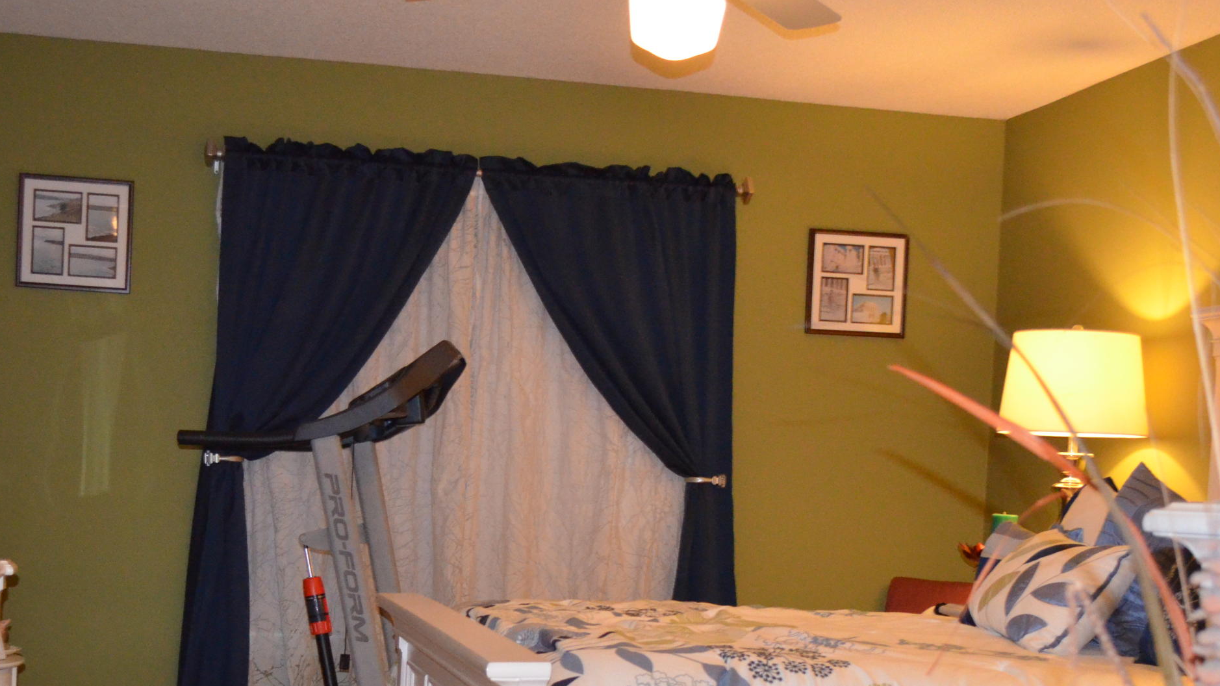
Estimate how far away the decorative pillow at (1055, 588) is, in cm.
436.0
